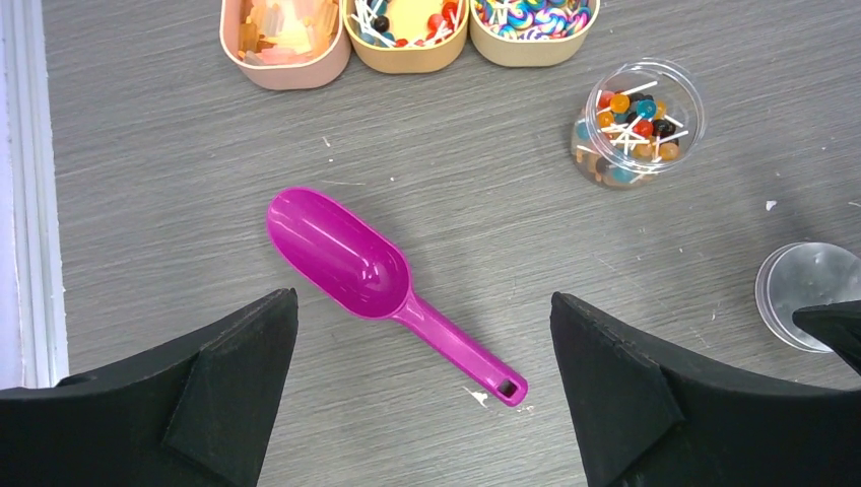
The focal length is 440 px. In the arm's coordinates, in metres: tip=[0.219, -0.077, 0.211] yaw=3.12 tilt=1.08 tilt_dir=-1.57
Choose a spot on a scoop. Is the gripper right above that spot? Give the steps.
Scoop: at (345, 258)
Spot straight below the gripper: (436, 319)
Gap right in the image ≈ -0.069 m
Gap up in the image ≈ 0.046 m
Image right, in the arm's axes = (cos(yaw), sin(yaw)) = (cos(3.12), sin(3.12)) = (-1.000, 0.022)
Image up, in the arm's axes = (-sin(yaw), cos(yaw)) = (-0.022, -1.000)
Move = gap right × image right + gap up × image up = -0.069 × (-1.000, 0.022) + 0.046 × (-0.022, -1.000) = (0.068, -0.048) m
New position = tip + move = (0.219, -0.077) + (0.068, -0.048) = (0.287, -0.125) m
Distance to move = √(0.068² + (-0.048)²) = 0.083 m
Lined up (within 0.02 m)? 0.083 ≥ 0.02, so no
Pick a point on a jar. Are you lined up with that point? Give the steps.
Jar: at (638, 131)
Spot straight below the gripper: (436, 319)
Gap right in the image ≈ 0.153 m
Gap up in the image ≈ 0.139 m
Image right, in the arm's axes = (cos(yaw), sin(yaw)) = (cos(3.12), sin(3.12)) = (-1.000, 0.022)
Image up, in the arm's axes = (-sin(yaw), cos(yaw)) = (-0.022, -1.000)
Move = gap right × image right + gap up × image up = 0.153 × (-1.000, 0.022) + 0.139 × (-0.022, -1.000) = (-0.156, -0.136) m
New position = tip + move = (0.219, -0.077) + (-0.156, -0.136) = (0.063, -0.213) m
Distance to move = √((-0.156)² + (-0.136)²) = 0.207 m
Lined up (within 0.02 m)? 0.207 ≥ 0.02, so no
